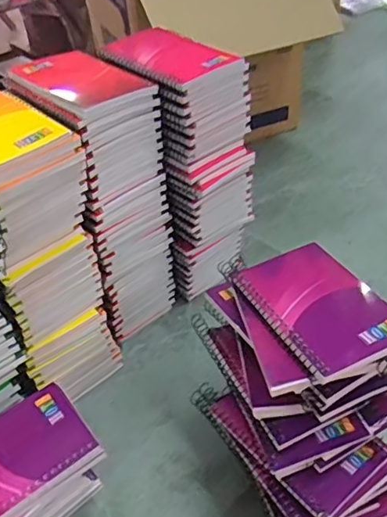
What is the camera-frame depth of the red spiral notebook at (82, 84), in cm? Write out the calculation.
Opposite edges: (7, 75), (156, 93)
True span parallel to the image plane ≈ 13.9 cm
Span in pixels = √((156 − 7)² + (93 − 75)²) = 150 px
Focal length ≈ 530 px
Distance = focal length × true span ÷ span in pixels = 530 × 13.9 ÷ 150 = 49.1 cm
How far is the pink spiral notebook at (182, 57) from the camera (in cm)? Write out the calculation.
Opposite edges: (99, 52), (247, 70)
True span parallel to the image plane ≈ 14.6 cm
Span in pixels = √((247 − 99)² + (70 − 52)²) = 149 px
Distance = focal length × true span ÷ span in pixels = 530 × 14.6 ÷ 149 = 51.9 cm
